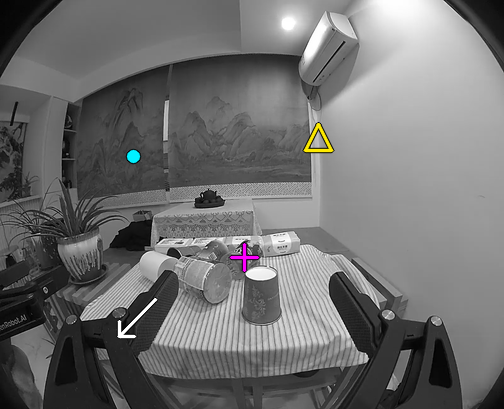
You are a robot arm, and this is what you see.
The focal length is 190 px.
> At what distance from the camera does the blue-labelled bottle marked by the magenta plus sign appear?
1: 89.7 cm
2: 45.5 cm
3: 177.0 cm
2
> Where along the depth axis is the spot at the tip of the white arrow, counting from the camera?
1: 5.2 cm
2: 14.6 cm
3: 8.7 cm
1
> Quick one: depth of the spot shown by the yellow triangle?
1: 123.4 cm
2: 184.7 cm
2
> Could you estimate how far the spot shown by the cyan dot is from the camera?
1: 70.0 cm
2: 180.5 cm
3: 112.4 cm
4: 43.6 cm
2
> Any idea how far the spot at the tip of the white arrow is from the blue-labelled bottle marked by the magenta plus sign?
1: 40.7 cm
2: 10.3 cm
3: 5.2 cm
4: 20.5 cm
1
